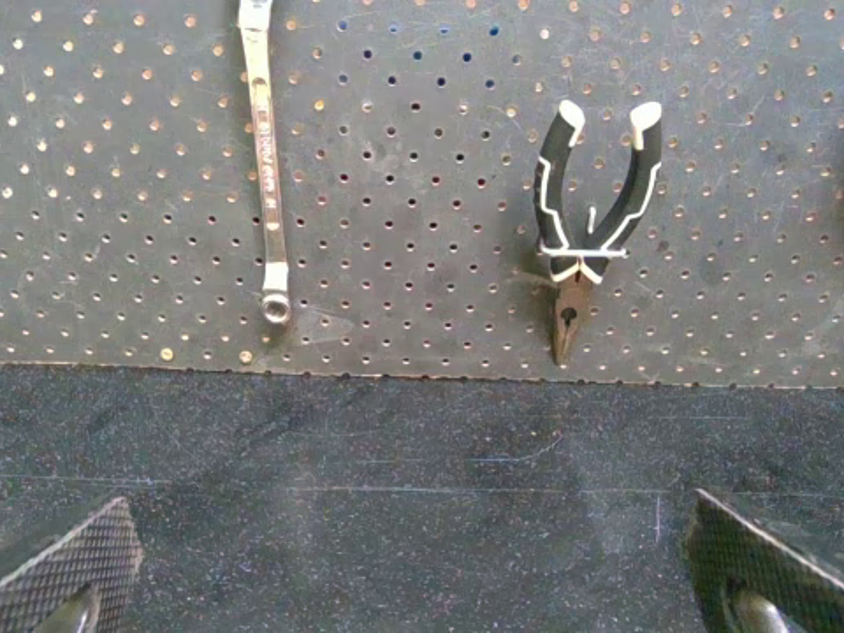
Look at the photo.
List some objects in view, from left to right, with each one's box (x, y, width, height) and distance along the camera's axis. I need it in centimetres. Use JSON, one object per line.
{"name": "silver metal wrench", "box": [237, 0, 55, 325], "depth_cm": 28.3}
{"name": "black and white pliers", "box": [533, 100, 130, 266], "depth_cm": 30.2}

